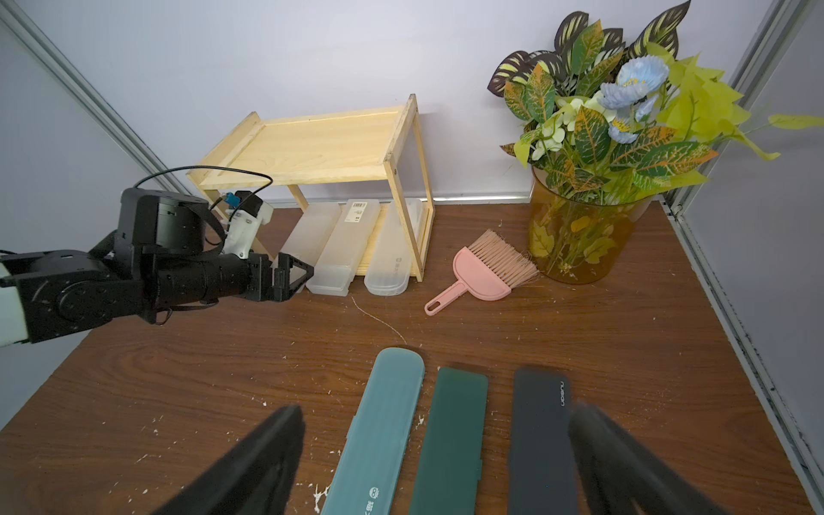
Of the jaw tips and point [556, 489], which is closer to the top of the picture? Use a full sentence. The jaw tips are nearer the top of the picture than point [556, 489].
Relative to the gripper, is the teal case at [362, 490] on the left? Yes
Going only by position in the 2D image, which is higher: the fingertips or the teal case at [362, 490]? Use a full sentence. The fingertips are higher in the 2D image.
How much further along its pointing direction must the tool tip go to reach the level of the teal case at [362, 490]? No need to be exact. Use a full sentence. The forward distance from the fingertips along the gripper's pointing direction to the teal case at [362, 490] is 5 inches.
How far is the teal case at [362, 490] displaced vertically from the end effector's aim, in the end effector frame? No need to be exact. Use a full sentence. For the arm to point straight at the teal case at [362, 490], its up/down shift in the gripper's own frame is 11 inches down.
